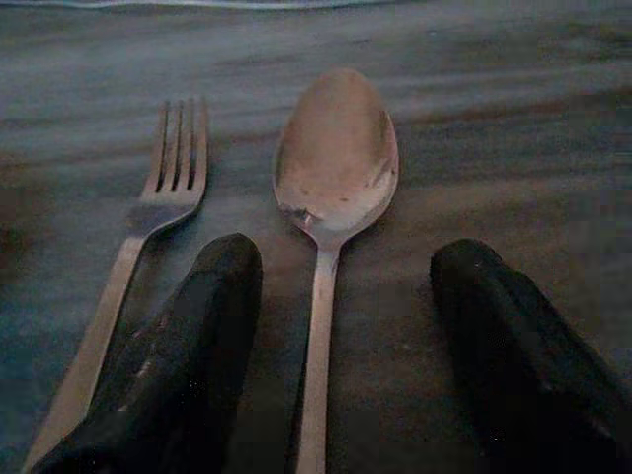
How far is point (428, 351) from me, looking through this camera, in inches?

~3.6 in

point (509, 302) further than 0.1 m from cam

No

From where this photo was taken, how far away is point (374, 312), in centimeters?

~9.9 cm

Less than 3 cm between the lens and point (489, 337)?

No

